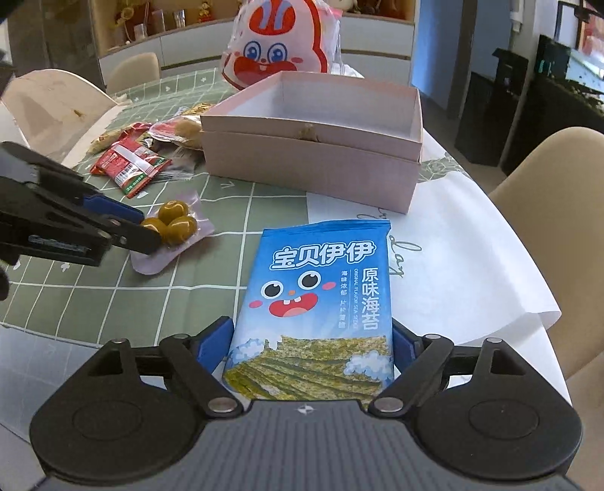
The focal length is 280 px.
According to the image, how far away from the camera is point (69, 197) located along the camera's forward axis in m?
0.151

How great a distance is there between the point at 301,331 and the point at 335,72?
16.69 inches

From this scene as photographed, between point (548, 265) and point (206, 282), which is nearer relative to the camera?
point (206, 282)

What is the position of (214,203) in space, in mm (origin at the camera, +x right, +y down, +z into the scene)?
(-83, -47, 242)

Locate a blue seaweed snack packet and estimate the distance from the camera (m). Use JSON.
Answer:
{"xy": [320, 301], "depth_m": 0.136}

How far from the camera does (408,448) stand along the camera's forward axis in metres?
0.042

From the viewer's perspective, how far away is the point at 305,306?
136 millimetres

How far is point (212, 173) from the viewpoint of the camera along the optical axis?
0.899 ft

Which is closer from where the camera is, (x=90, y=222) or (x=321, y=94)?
(x=90, y=222)

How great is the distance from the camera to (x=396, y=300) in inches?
6.95

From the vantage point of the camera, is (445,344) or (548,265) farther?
(548,265)

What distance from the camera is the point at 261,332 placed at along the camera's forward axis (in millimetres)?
129

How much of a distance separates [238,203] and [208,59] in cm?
135.1

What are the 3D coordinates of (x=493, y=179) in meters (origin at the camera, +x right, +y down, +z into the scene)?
(1.453, -0.587, 1.784)

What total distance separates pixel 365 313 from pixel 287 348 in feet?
0.128

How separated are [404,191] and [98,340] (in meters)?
0.261

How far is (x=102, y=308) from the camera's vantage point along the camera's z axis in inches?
6.58

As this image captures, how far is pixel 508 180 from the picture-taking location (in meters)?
0.496
